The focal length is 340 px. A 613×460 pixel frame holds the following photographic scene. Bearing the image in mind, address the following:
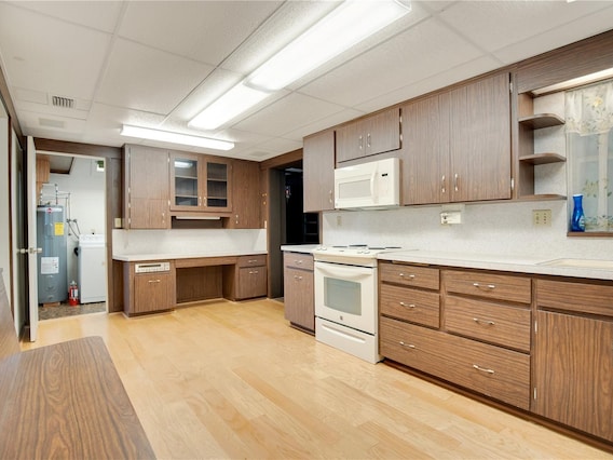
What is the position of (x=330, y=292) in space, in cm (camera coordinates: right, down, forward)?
(24, 60, 332)

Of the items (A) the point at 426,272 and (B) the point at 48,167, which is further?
(B) the point at 48,167

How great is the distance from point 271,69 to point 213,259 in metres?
3.27

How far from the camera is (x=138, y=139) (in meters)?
4.33

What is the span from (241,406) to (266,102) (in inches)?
94.3

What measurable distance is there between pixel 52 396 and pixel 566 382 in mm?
2358

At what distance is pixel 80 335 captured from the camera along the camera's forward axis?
12.5ft

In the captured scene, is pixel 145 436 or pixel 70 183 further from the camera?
pixel 70 183

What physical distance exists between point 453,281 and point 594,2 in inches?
66.2

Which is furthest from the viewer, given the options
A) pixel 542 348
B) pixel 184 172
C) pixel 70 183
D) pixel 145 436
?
pixel 70 183

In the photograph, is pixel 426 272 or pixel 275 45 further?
pixel 426 272

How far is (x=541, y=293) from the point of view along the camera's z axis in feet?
6.31

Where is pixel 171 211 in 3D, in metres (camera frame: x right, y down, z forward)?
(-1.91, -0.27, 4.84)

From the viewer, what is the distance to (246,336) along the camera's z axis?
365 centimetres

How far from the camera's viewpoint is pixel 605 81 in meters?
2.17

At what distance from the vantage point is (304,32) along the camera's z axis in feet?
6.39

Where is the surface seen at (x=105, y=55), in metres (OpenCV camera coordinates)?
(-1.29, -1.12, 2.21)

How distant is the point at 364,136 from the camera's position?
11.1ft

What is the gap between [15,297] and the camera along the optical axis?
338cm

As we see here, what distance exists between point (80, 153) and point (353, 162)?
355cm

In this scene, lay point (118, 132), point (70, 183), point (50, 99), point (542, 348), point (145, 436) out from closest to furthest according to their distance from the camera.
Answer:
point (145, 436)
point (542, 348)
point (50, 99)
point (118, 132)
point (70, 183)

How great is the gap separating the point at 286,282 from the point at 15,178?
2931mm

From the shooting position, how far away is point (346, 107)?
3.17 metres
